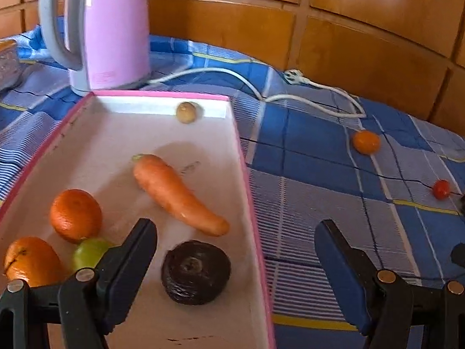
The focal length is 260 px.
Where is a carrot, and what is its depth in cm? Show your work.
Location: (153, 174)
Edges: (165, 210), (187, 187)
Span in pixels = sqrt((187 - 165)^2 + (210 - 187)^2) = 32 px
True span ≈ 2.5 cm
Distance from the camera = focal length * true span / span in pixels = 260 * 2.5 / 32 = 20.3 cm
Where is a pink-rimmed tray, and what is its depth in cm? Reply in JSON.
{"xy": [165, 339], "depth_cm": 11.8}
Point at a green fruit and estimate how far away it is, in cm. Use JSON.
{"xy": [92, 249], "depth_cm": 13.0}
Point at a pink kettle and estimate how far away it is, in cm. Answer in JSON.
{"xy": [104, 50], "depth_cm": 32.0}
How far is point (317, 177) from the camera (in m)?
0.279
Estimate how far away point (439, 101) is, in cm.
49.6
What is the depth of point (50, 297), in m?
0.058
